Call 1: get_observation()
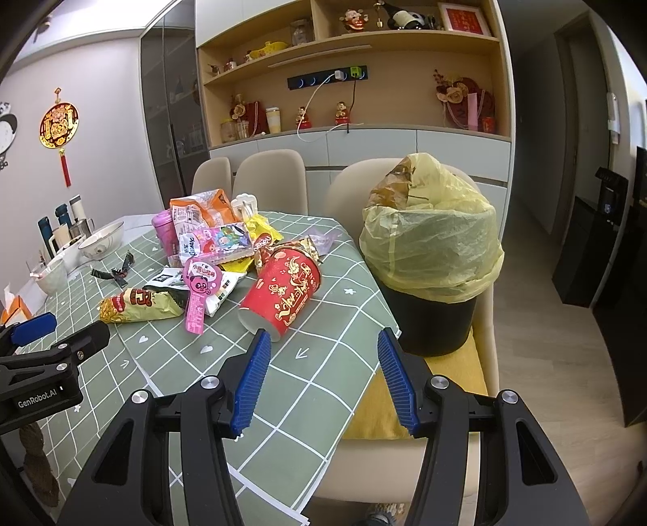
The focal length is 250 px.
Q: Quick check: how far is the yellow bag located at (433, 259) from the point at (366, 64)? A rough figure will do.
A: roughly 1.28m
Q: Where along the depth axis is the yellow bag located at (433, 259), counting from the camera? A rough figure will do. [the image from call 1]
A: roughly 0.34m
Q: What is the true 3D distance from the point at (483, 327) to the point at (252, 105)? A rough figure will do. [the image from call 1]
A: roughly 1.73m
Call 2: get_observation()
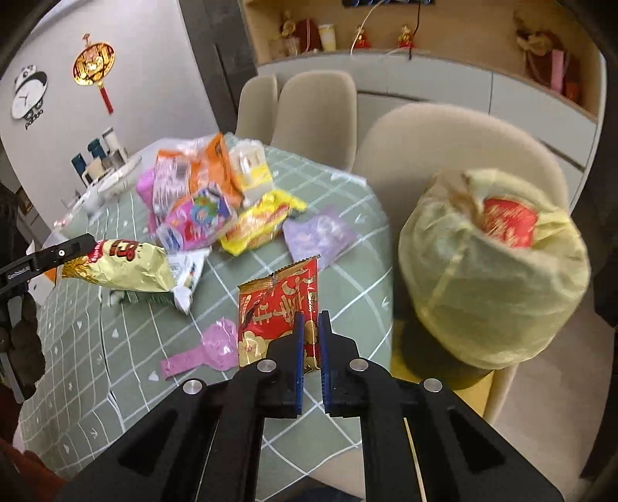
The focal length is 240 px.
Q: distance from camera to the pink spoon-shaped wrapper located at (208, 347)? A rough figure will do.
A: roughly 0.21m
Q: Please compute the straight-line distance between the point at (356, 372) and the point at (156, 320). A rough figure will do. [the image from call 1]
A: roughly 0.27m
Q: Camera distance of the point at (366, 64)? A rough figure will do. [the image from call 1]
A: roughly 0.99m
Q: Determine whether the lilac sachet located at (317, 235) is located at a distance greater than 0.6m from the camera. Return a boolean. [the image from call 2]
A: false
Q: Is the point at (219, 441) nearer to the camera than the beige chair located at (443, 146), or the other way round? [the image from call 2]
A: the point at (219, 441)
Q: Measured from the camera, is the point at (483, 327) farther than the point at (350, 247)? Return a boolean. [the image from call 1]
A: true
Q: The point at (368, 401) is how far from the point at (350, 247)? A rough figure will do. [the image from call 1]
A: roughly 0.27m
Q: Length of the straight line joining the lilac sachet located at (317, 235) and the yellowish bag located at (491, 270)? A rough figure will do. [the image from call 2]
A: roughly 0.19m
